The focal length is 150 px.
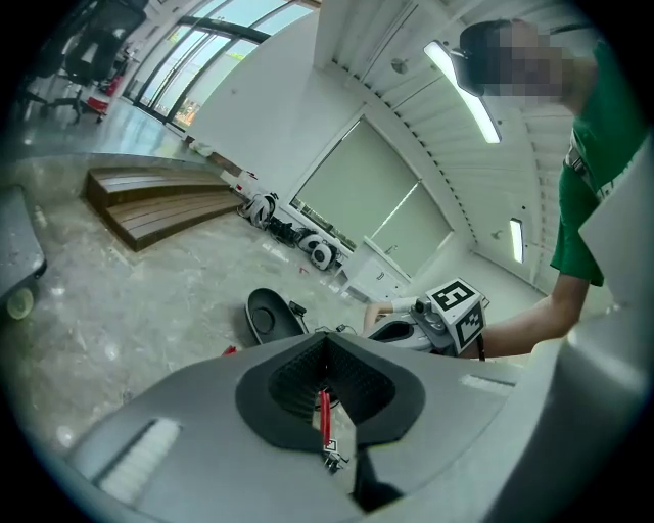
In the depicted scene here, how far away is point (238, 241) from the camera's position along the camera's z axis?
55.15 inches

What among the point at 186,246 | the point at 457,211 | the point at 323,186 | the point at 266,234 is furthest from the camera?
the point at 457,211

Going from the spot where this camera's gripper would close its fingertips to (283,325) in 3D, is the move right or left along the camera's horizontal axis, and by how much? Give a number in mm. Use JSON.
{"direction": "left", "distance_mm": 282}

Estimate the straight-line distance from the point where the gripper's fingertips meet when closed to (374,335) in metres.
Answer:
0.156

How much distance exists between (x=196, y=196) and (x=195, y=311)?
124.9 cm

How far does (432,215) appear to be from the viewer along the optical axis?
10.682 feet

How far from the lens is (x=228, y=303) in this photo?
0.812 meters

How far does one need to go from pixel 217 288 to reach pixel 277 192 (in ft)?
6.936

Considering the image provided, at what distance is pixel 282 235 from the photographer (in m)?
2.284

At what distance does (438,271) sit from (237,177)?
5.352m

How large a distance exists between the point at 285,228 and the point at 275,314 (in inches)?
64.08

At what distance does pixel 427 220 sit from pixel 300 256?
10.361 feet

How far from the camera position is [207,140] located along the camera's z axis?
5.999 feet

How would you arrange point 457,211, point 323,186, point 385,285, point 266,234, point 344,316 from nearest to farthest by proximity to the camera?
point 344,316
point 266,234
point 385,285
point 323,186
point 457,211

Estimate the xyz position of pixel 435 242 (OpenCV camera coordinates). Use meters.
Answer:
(2.974, -0.425, 3.641)

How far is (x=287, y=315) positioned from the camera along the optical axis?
3.225 feet

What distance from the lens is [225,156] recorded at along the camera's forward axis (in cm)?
202.3

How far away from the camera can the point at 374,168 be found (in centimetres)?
262.0

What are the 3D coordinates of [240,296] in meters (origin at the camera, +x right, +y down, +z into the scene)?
(-0.557, 0.253, 0.924)

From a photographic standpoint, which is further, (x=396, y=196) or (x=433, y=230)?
(x=433, y=230)

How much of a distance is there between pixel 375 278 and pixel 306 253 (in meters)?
1.170

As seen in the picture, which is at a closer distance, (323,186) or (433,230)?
(323,186)

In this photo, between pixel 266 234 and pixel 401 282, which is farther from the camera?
pixel 401 282

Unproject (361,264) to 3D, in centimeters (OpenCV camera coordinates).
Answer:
(52.0, 8.4, 221.6)

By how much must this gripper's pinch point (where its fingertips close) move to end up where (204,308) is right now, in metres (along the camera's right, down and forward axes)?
(-0.644, 0.215, 0.560)

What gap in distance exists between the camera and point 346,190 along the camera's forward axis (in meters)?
2.767

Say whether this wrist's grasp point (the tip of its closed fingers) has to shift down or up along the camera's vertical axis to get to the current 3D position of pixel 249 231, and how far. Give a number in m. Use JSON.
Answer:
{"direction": "up", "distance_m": 0.380}
